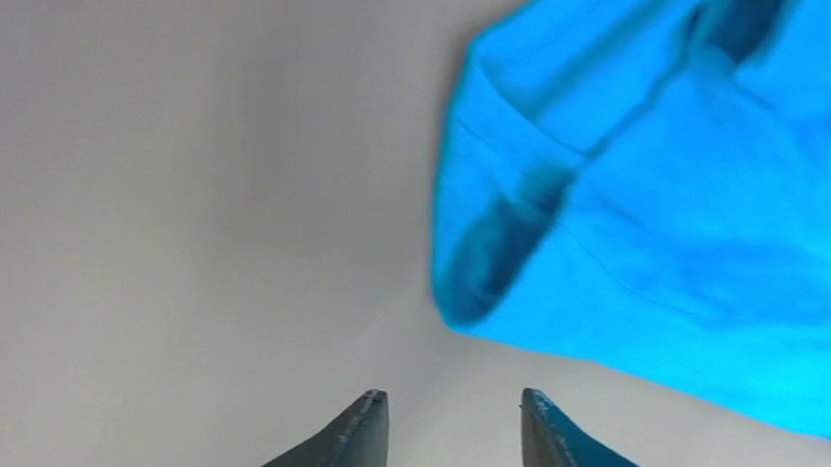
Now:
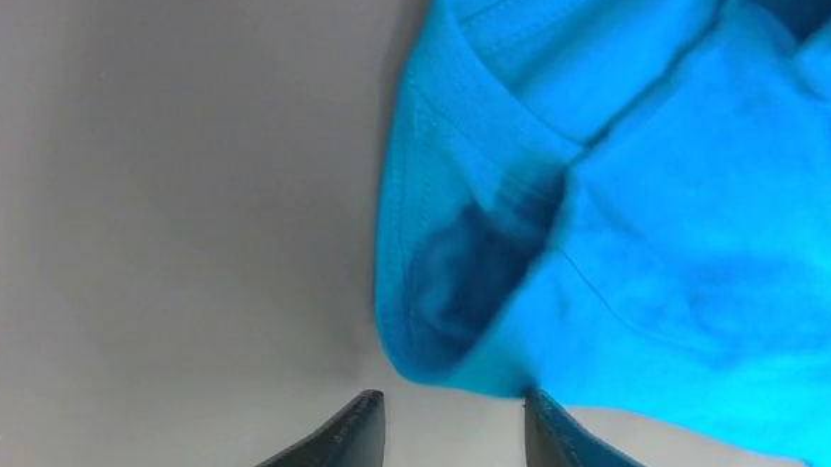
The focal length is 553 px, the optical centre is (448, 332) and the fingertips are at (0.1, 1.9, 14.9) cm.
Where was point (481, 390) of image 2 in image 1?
[517, 346]
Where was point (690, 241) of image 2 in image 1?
[681, 227]
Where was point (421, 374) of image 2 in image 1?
[467, 330]
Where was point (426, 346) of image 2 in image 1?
[469, 310]
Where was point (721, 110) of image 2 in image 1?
[697, 123]
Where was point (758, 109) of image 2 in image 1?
[728, 121]
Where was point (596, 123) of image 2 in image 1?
[594, 138]
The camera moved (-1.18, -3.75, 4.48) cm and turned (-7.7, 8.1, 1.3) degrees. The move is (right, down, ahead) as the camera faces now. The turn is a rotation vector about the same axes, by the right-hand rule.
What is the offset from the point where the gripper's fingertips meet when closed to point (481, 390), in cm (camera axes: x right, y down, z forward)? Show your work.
Match in image 1: (517, 346)
Lens distortion: small
With the camera's turn undone = (517, 346) rotated by (7.7, -8.1, -1.3) degrees = (438, 271)
Shift in y = 271 - 390 = -119 px
Pixels from centre = 271 - 332 = -61 px
Depth = (focal length · move down - pixels from centre · move ahead) / shift = (553 · (-3.75) - (-61) · 4.48) / (-119) = (-2073.75 - (-273.28)) / (-119) = -1800.47 / (-119) = 15.1 cm
Right of the camera = (x - centre x) · depth / focal length = (481 - 448) · 15.1 / 553 = 0.9 cm
Down from the camera = (y - centre y) · depth / focal length = (390 - 332) · 15.1 / 553 = 1.6 cm
Offset = (right, down, depth) - fingertips = (0.9, 1.6, 15.1) - (0.1, 1.9, 14.9) = (0.8, -0.3, 0.2) cm
Is that point where the fingertips would close? yes
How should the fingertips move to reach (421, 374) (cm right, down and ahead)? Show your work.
Match in image 1: (467, 330)
Lens distortion: small
With the camera's turn undone = (467, 330) rotated by (7.7, -8.1, -1.3) degrees = (387, 255)
Shift in y = 255 - 374 = -119 px
Pixels from centre = 255 - 332 = -77 px
Depth = (focal length · move down - pixels from centre · move ahead) / shift = (553 · (-3.75) - (-77) · 4.48) / (-119) = (-2073.75 - (-344.96)) / (-119) = -1728.79 / (-119) = 14.5 cm
Right of the camera = (x - centre x) · depth / focal length = (421 - 448) · 14.5 / 553 = -0.7 cm
Down from the camera = (y - centre y) · depth / focal length = (374 - 332) · 14.5 / 553 = 1.1 cm
Offset = (right, down, depth) - fingertips = (-0.7, 1.1, 14.5) - (0.1, 1.9, 14.9) = (-0.8, -0.8, -0.4) cm
Is that point where the fingertips would close? yes
